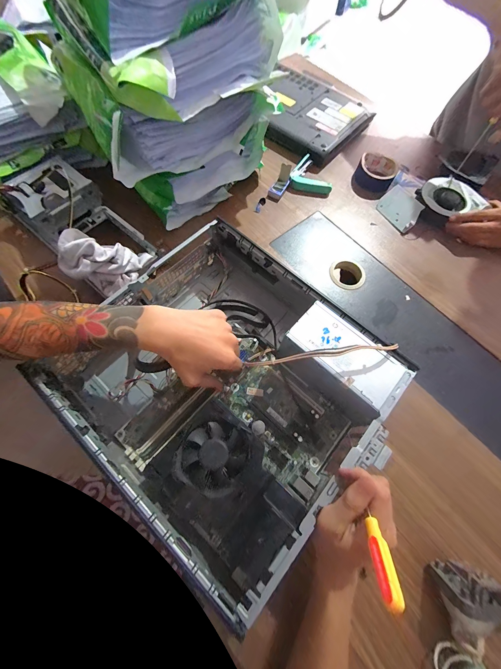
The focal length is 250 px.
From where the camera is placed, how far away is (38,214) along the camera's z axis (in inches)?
17.38

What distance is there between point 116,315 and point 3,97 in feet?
1.722

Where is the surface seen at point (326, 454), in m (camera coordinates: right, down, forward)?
(0.111, 0.175, 0.368)

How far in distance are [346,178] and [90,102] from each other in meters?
0.544

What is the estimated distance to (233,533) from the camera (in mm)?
318

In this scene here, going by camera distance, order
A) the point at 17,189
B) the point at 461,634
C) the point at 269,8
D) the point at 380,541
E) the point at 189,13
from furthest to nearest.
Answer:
the point at 17,189, the point at 269,8, the point at 189,13, the point at 461,634, the point at 380,541

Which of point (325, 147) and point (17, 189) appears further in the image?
point (325, 147)

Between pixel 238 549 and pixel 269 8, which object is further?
pixel 269 8

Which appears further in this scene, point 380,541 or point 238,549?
point 238,549

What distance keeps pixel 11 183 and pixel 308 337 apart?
0.605 meters

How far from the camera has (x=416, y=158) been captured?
629 mm

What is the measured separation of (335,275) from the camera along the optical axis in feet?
1.630

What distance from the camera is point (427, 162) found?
62.1cm

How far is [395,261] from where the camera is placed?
51.6 cm

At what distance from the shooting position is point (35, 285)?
1.582 ft

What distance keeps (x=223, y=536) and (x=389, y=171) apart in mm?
755

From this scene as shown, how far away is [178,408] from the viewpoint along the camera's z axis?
37.7 cm

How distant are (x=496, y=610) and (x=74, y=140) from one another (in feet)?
3.148

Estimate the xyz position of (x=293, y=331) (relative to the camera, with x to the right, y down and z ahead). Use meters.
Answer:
(0.058, -0.003, 0.339)

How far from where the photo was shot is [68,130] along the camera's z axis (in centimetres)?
49.2

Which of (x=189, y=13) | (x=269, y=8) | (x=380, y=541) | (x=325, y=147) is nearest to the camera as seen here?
(x=380, y=541)

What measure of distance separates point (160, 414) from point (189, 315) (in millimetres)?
173

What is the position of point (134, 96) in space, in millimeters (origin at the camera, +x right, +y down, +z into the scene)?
(-149, -304, 325)
